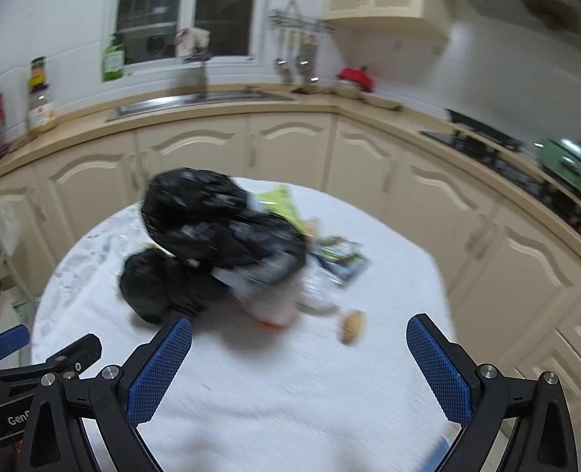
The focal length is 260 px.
- So how far away from us is pixel (x=158, y=293) in this picture (millimeters)?
- 212 millimeters.
- So how far away from us is pixel (x=442, y=367) in this picture (millimeters)?
- 75 millimeters.
- So how far away from us is pixel (x=443, y=219) in this picture (millimeters)?
- 760 millimeters.
